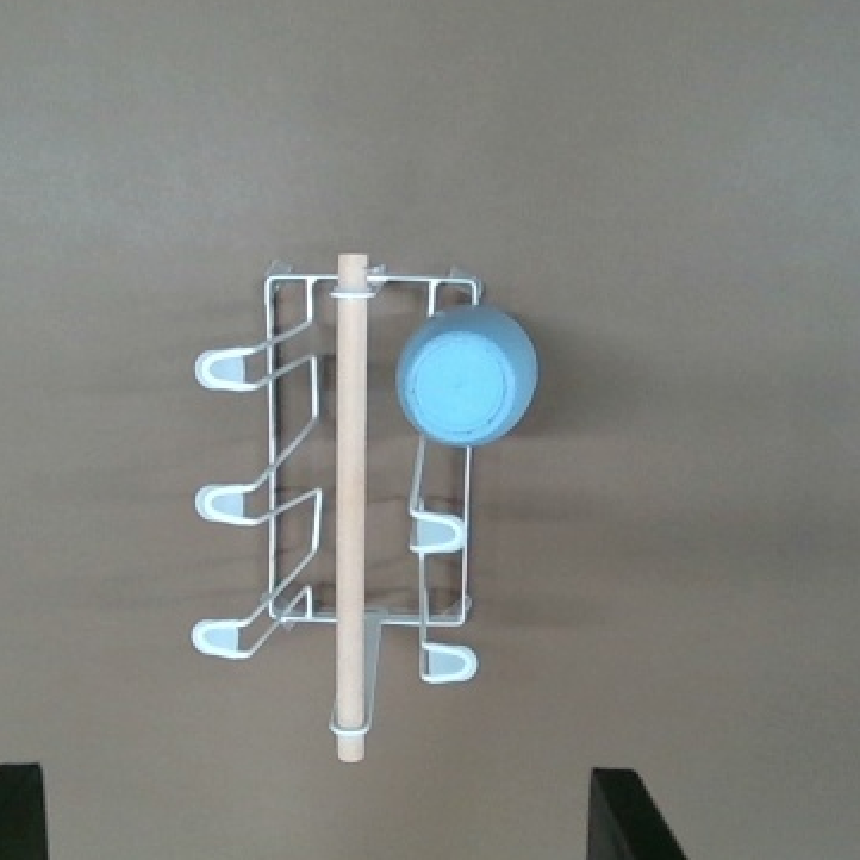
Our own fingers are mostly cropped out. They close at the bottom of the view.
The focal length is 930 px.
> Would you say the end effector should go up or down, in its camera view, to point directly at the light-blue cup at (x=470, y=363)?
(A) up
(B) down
(A) up
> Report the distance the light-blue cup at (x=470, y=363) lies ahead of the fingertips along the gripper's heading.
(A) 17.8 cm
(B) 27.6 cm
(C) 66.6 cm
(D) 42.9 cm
(B) 27.6 cm
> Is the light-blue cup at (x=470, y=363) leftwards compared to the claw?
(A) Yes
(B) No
(B) No
